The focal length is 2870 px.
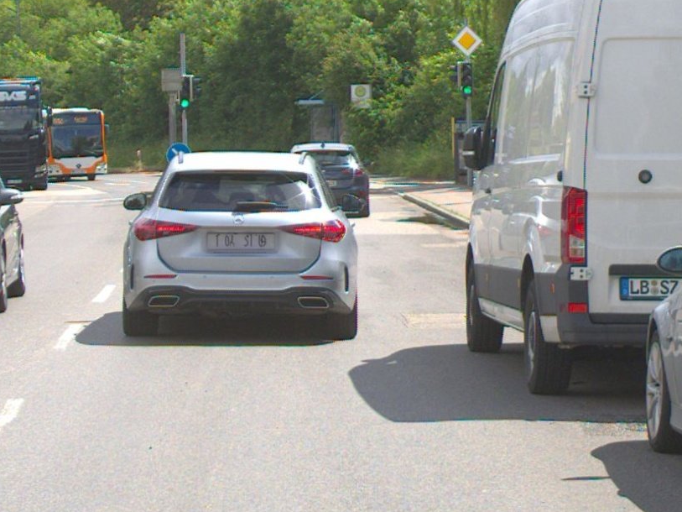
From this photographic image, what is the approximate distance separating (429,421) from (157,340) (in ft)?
20.5

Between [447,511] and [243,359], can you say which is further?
[243,359]

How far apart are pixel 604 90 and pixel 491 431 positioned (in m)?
2.25

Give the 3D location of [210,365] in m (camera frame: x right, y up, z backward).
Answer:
(-0.88, -0.73, -19.26)

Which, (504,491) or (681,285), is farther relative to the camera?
(681,285)

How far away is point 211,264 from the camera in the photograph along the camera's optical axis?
821 inches

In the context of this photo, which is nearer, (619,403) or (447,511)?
(447,511)

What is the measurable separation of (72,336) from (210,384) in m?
4.19

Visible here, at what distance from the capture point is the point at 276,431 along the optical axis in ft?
49.2

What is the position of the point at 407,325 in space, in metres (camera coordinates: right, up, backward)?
(0.55, -0.57, -23.82)

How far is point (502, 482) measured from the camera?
1302 cm

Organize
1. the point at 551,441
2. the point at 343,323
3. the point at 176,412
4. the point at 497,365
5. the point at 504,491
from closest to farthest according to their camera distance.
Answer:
the point at 504,491 < the point at 551,441 < the point at 176,412 < the point at 497,365 < the point at 343,323

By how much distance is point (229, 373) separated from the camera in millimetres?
18543

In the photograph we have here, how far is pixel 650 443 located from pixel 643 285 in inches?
63.7

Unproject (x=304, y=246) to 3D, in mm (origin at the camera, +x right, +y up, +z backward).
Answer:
(-264, 69, -20923)

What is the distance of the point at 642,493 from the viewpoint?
12539 millimetres

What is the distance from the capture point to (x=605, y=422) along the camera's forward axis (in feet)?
51.5

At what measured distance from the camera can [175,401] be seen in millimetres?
16533

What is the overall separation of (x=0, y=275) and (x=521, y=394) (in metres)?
9.11

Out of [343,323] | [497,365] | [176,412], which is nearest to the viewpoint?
[176,412]

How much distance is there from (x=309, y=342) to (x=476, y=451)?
7.54 meters

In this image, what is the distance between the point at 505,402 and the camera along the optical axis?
1666 cm

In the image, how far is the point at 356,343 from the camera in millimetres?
21358
